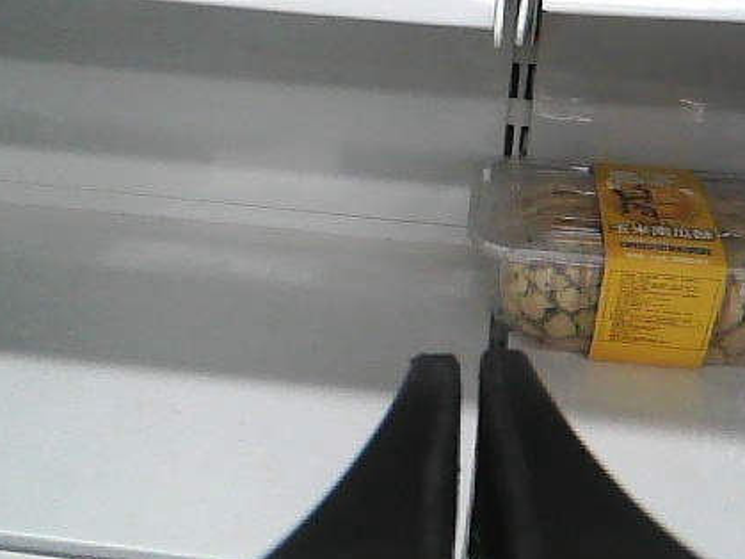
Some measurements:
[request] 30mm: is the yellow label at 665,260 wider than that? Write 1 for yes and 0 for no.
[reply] 1
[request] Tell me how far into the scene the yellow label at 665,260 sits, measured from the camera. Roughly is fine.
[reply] 526mm
